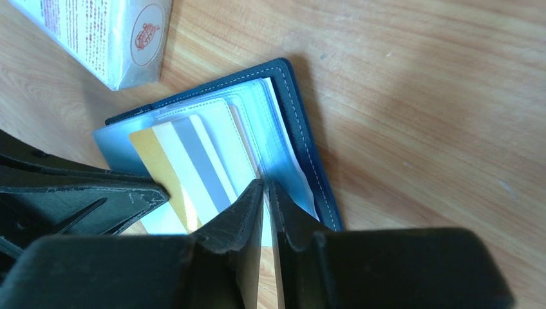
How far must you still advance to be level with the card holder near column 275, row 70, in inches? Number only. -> 0.9
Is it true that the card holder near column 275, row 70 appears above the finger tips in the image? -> yes
